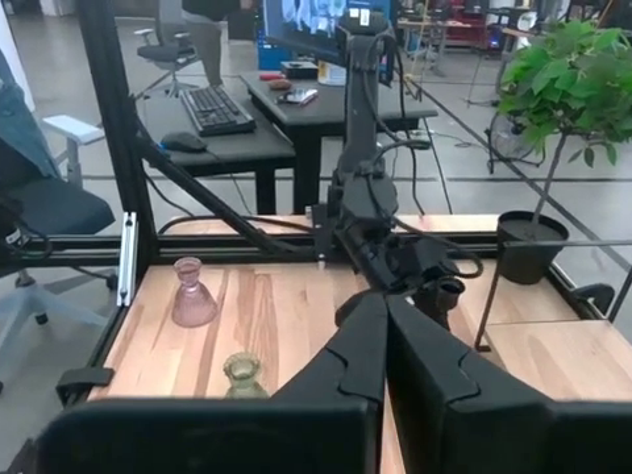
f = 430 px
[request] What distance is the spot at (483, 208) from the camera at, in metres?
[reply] 3.01 m.
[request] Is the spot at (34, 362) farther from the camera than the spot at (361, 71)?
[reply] Yes.
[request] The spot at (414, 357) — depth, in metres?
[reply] 0.07 m.
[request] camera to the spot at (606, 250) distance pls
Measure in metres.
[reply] 2.53 m.
